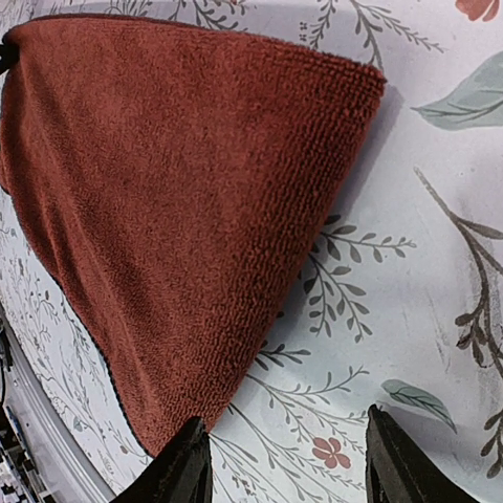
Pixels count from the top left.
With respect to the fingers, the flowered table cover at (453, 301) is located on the right.
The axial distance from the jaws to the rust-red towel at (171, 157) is 5 cm.
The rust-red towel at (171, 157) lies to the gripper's left.
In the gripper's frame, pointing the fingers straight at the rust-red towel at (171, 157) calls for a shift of 4 cm to the left and 7 cm up.
